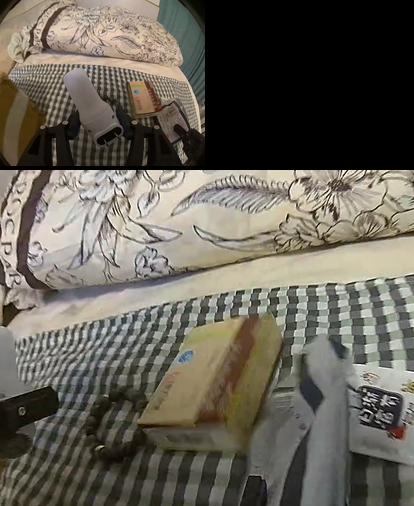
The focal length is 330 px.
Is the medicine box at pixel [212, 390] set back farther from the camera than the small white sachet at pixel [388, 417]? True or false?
true
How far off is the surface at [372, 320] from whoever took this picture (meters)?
0.239
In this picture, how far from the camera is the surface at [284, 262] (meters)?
0.367
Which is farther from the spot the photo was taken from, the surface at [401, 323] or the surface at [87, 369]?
surface at [87, 369]
